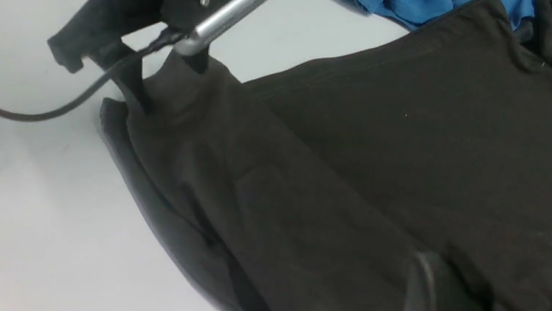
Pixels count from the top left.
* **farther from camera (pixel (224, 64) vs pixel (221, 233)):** Pixel (224, 64)
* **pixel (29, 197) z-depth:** 0.510 m
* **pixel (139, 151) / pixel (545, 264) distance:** 0.328 m
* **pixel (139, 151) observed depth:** 0.550 m
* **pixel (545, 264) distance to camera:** 0.511 m
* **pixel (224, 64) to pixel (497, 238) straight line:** 0.291 m
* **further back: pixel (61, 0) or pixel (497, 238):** Pixel (61, 0)
